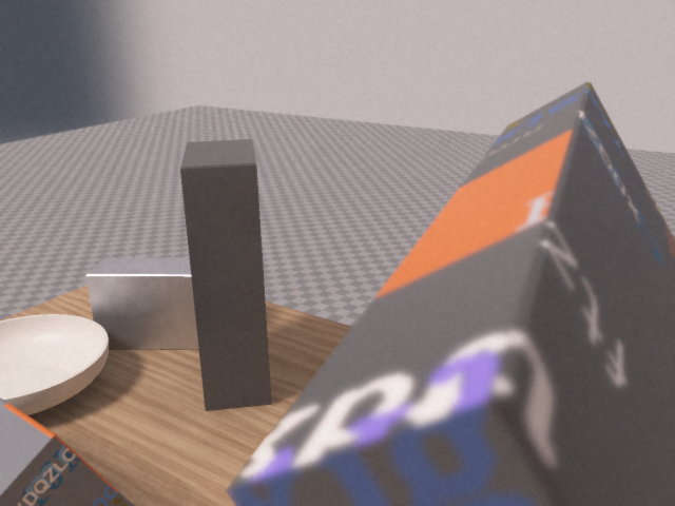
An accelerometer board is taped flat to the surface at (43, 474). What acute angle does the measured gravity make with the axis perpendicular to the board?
90°
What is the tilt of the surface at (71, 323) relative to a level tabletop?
82°
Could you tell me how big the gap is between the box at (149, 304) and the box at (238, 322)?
0.007 meters
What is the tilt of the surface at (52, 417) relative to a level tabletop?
0°
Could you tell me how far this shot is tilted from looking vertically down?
69°
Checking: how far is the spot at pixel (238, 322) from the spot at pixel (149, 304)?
0.081 meters
